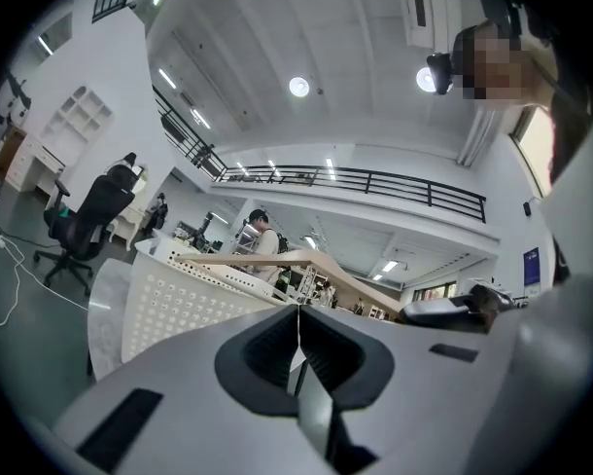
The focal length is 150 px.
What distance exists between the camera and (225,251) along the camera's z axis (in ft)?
10.462

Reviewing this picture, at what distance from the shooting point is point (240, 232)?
3.423 meters

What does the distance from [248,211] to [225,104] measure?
16.316 feet

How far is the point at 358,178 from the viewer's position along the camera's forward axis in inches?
120.22

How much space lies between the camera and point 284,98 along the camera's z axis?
3762 mm

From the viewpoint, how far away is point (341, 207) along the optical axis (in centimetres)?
270.3

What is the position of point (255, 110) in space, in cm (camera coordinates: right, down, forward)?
(-155.2, -482.7, 439.0)

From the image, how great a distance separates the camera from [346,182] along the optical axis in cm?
314.1

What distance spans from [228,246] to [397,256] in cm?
463.7

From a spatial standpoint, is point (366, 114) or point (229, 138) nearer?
point (366, 114)

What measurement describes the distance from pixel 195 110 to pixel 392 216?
27.305ft

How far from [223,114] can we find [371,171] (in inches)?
250.84

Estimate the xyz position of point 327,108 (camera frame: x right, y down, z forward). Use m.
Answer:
(1.008, -4.143, 3.749)

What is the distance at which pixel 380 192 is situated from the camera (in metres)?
2.787

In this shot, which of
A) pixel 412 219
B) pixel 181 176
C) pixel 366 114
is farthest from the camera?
pixel 181 176

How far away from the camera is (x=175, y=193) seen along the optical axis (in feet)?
13.666

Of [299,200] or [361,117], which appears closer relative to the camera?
[299,200]

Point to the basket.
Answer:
(176, 298)

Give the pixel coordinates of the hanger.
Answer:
(250,259)
